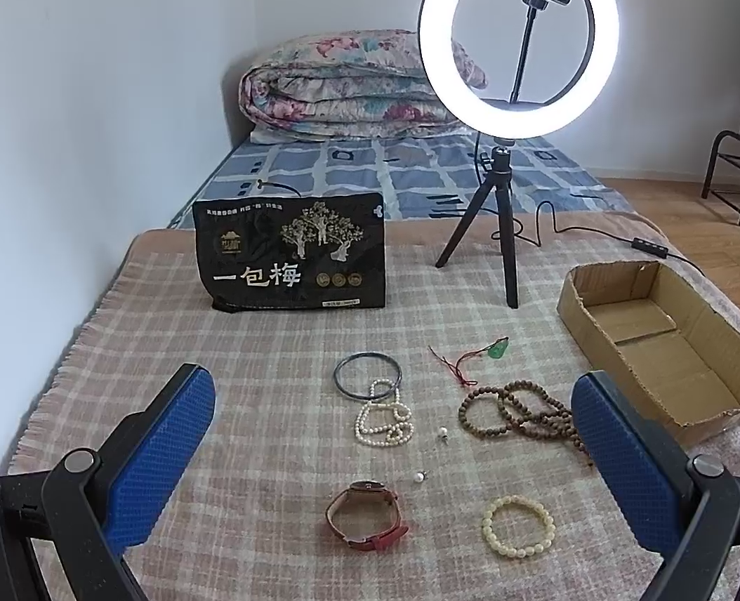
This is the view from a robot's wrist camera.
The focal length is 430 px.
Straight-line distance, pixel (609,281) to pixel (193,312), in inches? 21.9
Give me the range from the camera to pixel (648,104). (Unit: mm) 1622
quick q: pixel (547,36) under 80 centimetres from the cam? no
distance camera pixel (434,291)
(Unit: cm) 58.2
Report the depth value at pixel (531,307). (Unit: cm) 54.9
